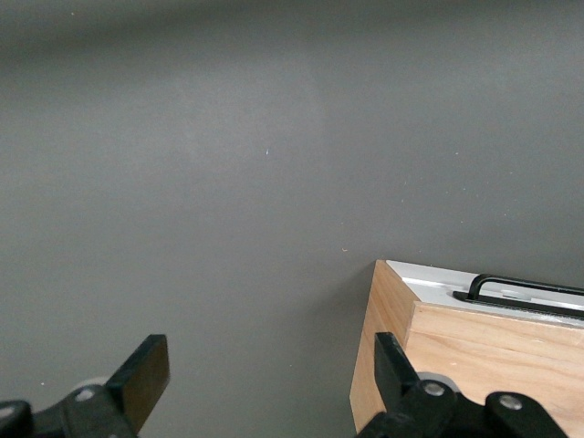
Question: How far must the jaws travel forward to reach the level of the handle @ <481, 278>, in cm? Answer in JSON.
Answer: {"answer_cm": 27.5}

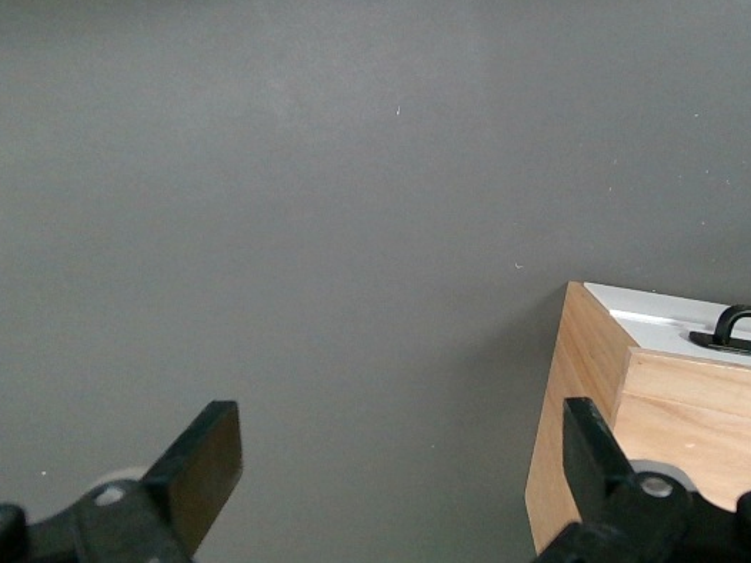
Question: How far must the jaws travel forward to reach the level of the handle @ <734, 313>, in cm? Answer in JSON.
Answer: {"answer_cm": 27.0}

